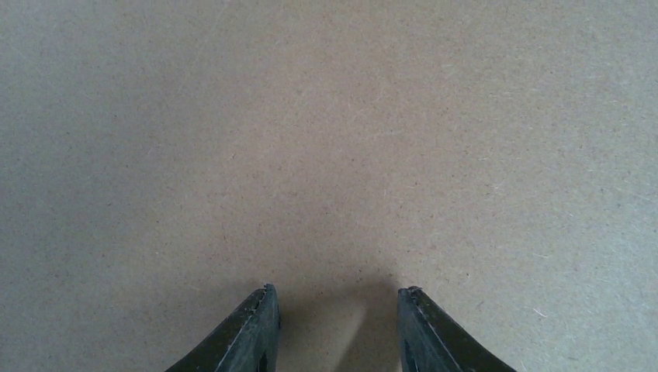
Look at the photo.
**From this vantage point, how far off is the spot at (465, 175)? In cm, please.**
Roughly 11.6 cm

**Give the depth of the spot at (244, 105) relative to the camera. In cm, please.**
Roughly 12.2 cm

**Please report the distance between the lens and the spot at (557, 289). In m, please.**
Roughly 0.110 m

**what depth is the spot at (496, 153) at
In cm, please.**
Roughly 11.8 cm

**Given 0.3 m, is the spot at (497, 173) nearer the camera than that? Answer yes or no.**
Yes

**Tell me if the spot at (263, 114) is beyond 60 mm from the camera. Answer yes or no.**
Yes

